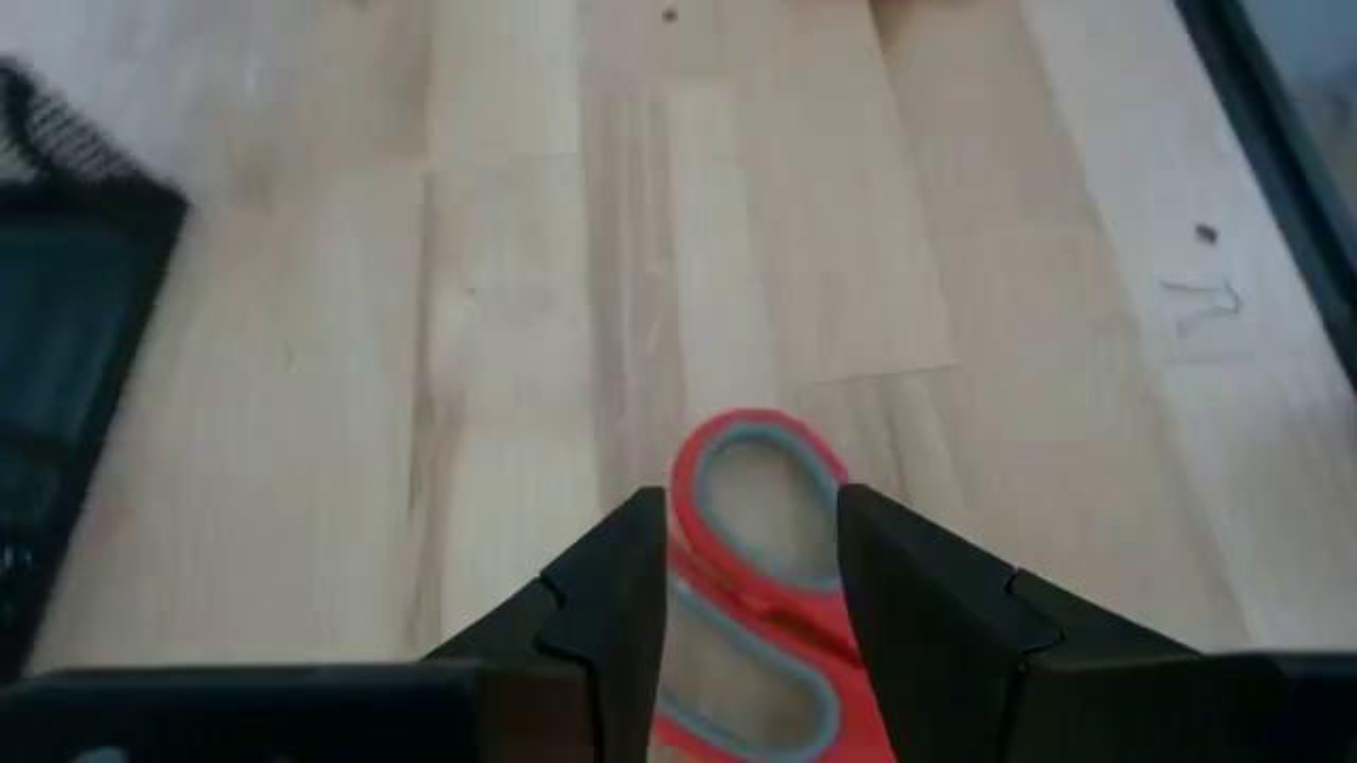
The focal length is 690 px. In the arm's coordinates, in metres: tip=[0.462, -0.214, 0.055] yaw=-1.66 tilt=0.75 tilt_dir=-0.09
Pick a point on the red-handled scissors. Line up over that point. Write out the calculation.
Red-handled scissors: pixel (774, 607)
Where the gripper would land: (732, 554)
Gap right in the picture ~ 0.008 m
Gap up in the picture ~ -0.011 m
Picture right, in the arm's axes = (cos(yaw), sin(yaw)) = (cos(-1.66), sin(-1.66)) = (-0.089, -0.996)
Picture up, in the arm's axes = (-sin(yaw), cos(yaw)) = (0.996, -0.089)
Move = gap right * picture right + gap up * picture up = 0.008 * (-0.089, -0.996) + (-0.011) * (0.996, -0.089) = (-0.012, -0.007) m
Target = tip + move = (0.462, -0.214) + (-0.012, -0.007) = (0.450, -0.221) m
Distance to move = sqrt((-0.012)**2 + (-0.007)**2) = 0.014 m
Lined up to begin with (within 0.02 m)? 0.014 < 0.02, so yes
